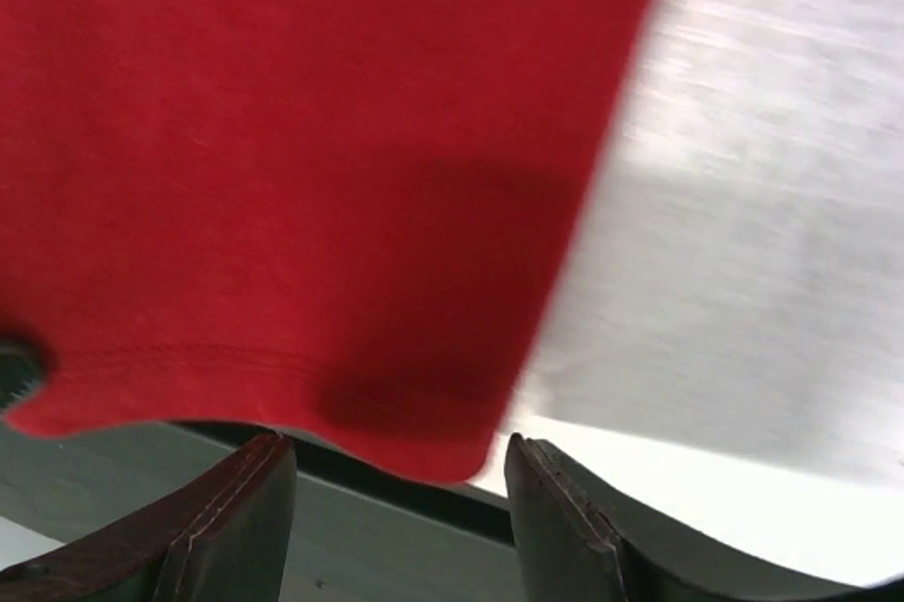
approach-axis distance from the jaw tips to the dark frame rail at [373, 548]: 1.7cm
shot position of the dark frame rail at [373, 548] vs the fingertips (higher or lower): lower
